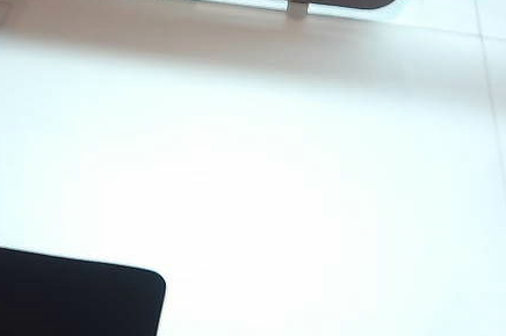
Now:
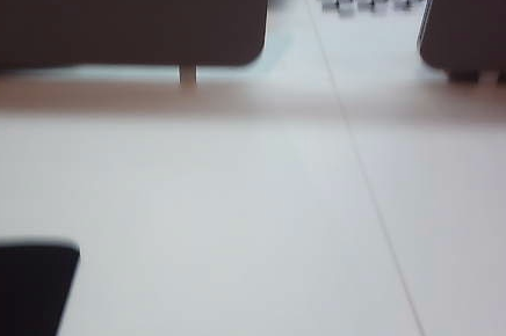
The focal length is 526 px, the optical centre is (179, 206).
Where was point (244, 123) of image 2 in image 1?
[362, 97]
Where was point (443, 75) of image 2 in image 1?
out of view
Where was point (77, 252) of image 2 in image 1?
[164, 282]
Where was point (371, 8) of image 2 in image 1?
out of view
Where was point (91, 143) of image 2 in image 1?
[176, 111]
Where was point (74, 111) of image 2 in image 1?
[156, 54]
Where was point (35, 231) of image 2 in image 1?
[114, 246]
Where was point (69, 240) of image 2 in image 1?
[151, 265]
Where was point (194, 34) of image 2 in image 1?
out of view
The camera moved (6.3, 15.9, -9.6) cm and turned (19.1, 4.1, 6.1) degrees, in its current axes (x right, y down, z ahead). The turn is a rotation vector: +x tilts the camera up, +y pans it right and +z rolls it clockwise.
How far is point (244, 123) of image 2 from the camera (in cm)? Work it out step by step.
In image 1: (362, 97)
Lens distortion: small
Corrected for the turn = (362, 97) rotated by (-19.1, -4.1, -6.1) degrees = (315, 258)
Shift in y = 258 - 123 = 135 px
Pixels from centre = 258 - 206 = 52 px
Depth = (focal length * move down - pixels from centre * move ahead) / shift = (526 * 15.9 - 52 * (-9.6)) / 135 = (8363.4 - (-499.2)) / 135 = 8862.6 / 135 = 65.6 cm
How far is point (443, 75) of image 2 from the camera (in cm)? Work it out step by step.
In image 1: out of view, so can't triangulate
Estimated depth ~ 74.7 cm
